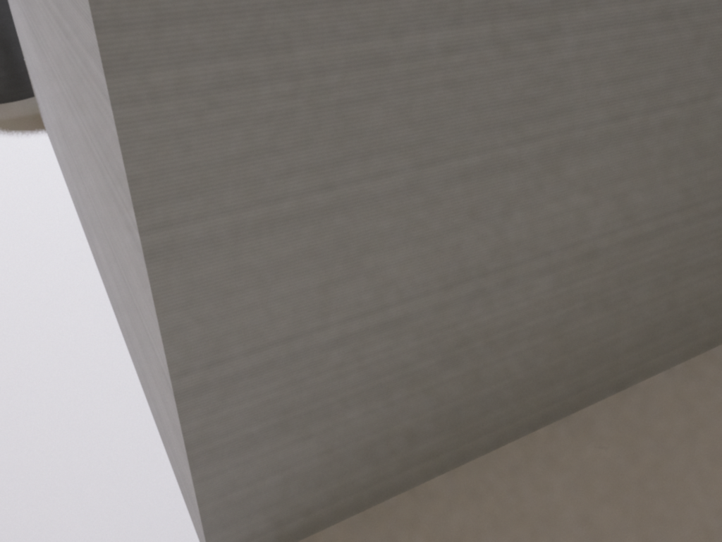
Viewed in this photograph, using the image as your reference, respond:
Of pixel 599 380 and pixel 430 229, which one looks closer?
pixel 430 229

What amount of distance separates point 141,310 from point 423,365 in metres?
0.06

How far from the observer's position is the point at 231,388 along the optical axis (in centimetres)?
10.9

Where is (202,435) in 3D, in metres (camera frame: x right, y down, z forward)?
(-0.027, 0.028, 0.111)

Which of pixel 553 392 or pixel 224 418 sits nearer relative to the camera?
pixel 224 418

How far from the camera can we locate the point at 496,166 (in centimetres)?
11.3

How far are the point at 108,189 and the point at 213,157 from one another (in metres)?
0.03

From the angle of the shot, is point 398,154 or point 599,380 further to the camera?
point 599,380

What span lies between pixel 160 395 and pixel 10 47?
0.31 meters

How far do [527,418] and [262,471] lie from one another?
70 millimetres

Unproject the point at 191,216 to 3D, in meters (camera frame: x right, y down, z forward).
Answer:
(-0.023, -0.007, 0.090)

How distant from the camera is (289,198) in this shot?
0.10 m

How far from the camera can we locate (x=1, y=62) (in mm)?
354

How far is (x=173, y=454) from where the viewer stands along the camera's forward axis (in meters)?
0.14

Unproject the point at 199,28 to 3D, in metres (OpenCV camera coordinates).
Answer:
(-0.019, -0.029, 0.078)

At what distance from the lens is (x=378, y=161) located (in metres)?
0.10

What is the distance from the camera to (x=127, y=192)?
0.09 meters

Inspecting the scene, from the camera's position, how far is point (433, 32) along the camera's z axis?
0.308 ft

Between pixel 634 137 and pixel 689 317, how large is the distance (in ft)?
0.23

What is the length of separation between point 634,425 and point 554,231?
6.8 centimetres

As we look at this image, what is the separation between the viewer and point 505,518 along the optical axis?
14.5 centimetres
